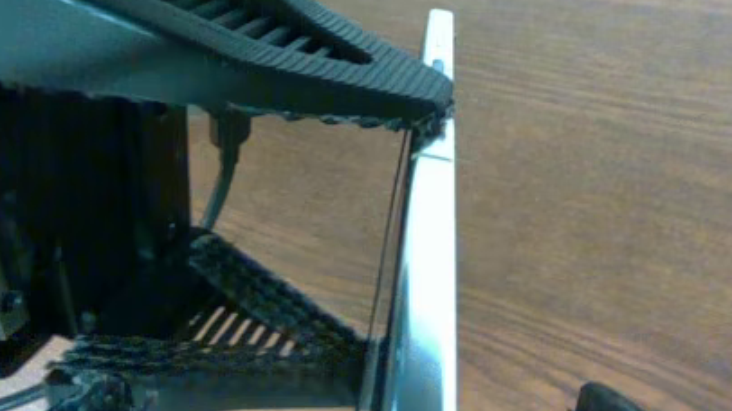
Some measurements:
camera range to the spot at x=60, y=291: 13.3 cm
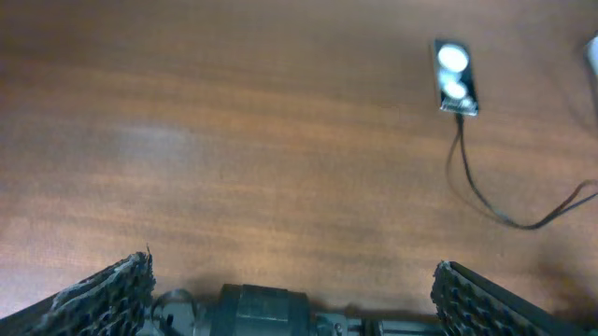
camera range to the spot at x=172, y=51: 49.0 cm
